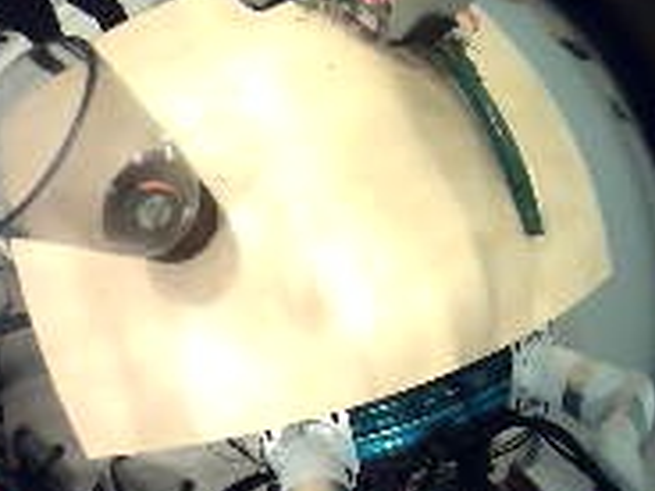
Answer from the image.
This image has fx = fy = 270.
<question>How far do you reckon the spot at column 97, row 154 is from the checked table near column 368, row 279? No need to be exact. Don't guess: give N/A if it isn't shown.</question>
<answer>N/A</answer>
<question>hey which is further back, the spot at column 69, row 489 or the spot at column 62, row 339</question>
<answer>the spot at column 69, row 489</answer>
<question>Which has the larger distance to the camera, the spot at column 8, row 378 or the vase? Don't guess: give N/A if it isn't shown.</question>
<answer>the spot at column 8, row 378</answer>
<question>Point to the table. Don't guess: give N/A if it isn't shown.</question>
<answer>column 283, row 254</answer>
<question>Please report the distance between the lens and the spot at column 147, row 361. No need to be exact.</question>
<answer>0.27 m</answer>
